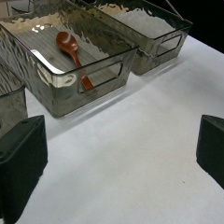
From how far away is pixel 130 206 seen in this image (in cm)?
21.9

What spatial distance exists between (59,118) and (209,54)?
1.373 ft

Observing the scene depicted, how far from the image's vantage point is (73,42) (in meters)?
0.386

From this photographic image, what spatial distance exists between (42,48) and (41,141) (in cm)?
34.5

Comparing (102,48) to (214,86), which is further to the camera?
(214,86)

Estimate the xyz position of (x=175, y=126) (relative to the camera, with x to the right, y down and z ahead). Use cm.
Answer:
(9.7, 2.2, 31.6)

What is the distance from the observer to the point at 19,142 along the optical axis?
0.071 meters

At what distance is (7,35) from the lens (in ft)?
0.913

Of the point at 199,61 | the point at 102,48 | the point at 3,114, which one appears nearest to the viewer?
the point at 3,114

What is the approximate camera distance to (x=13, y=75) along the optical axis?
0.216m

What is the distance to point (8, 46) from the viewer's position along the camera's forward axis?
29.4 centimetres

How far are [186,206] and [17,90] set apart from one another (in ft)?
0.734

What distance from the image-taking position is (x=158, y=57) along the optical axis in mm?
393

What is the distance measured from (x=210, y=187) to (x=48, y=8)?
448 millimetres

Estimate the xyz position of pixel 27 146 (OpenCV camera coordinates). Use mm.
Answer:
(-32, 13, 75)

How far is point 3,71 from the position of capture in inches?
9.30

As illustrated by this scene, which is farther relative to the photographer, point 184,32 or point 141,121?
point 184,32
